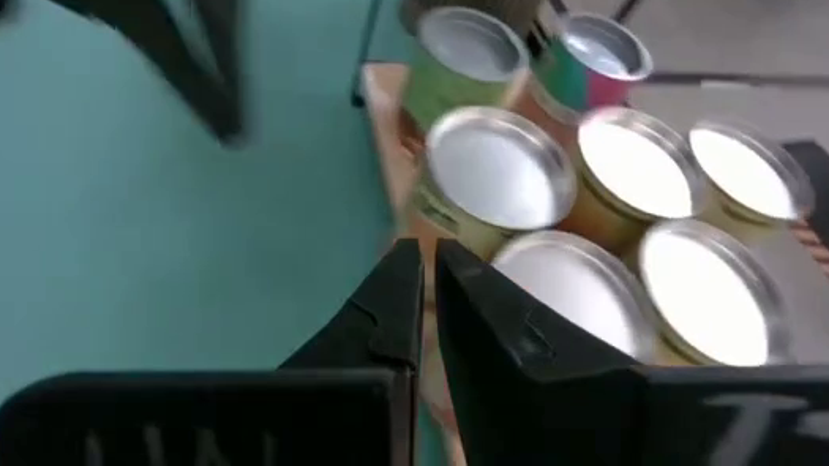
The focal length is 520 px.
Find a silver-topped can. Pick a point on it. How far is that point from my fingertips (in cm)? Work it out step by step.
Where the fingertips would meet: at (438, 267), depth ≈ 10.9 cm
Silver-topped can: at (559, 267), depth ≈ 20.0 cm
Ahead = object depth − fingertip depth = 20.0 − 10.9 = 9.1 cm
Right of the fingertips ≈ 5.6 cm
Down from the fingertips ≈ 1.6 cm
Distance = √(ahead² + right² + down²) = √(9.1² + 5.6² + 1.6²) = 10.8 cm
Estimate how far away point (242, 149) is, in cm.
36.8
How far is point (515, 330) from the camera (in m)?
0.067
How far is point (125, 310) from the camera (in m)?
0.285
